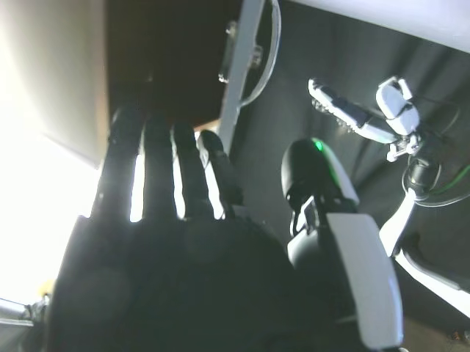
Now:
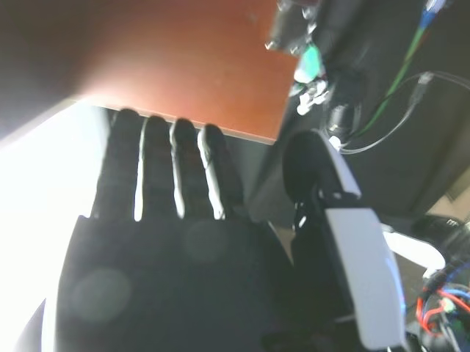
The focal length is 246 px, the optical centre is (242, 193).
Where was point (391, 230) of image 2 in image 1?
[458, 288]
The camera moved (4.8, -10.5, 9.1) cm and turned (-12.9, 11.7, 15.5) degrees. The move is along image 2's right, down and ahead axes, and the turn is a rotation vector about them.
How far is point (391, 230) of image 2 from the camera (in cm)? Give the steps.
In image 1: (458, 288)
Lens distortion: too large to triangulate
Depth ≈ 47.1 cm
